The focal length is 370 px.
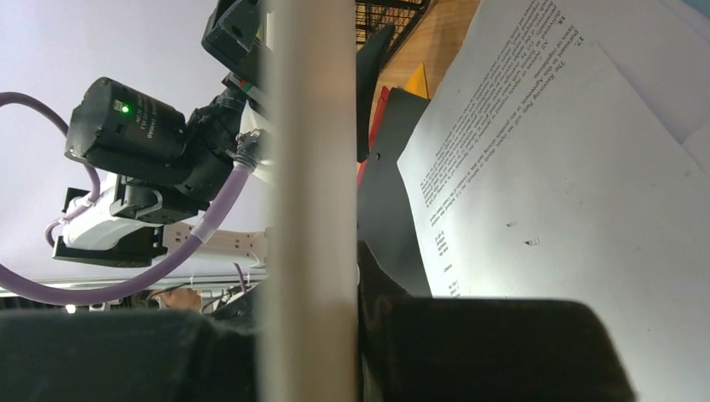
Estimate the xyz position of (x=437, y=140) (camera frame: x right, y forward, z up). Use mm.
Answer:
(65, 288, 48)

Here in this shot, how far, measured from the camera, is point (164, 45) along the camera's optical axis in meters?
0.84

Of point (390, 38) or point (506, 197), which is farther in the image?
point (390, 38)

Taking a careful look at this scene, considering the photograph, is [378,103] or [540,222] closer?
[540,222]

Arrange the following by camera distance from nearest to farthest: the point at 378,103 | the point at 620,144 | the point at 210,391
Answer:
the point at 210,391 < the point at 620,144 < the point at 378,103

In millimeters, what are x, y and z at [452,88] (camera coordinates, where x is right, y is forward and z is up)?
(72, 269, 82)

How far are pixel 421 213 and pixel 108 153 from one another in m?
0.23

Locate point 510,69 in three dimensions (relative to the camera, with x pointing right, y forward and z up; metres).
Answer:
(0.089, 0.209, 0.075)

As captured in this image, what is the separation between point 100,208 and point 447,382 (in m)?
0.45

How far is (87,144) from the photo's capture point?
0.23m

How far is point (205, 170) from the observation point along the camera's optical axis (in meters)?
0.29

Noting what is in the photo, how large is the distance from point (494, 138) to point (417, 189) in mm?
102

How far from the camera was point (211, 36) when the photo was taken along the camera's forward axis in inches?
8.04

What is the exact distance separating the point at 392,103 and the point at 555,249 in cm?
26.0

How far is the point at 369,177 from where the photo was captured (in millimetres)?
426

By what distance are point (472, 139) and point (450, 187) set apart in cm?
3.9

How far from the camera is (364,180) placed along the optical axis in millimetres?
442

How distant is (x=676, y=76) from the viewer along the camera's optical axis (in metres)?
0.13

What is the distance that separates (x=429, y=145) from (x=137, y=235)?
446mm

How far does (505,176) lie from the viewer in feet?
0.69

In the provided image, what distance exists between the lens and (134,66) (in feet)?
2.75

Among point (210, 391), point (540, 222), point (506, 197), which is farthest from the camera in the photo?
point (506, 197)

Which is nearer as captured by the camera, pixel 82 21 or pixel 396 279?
pixel 396 279
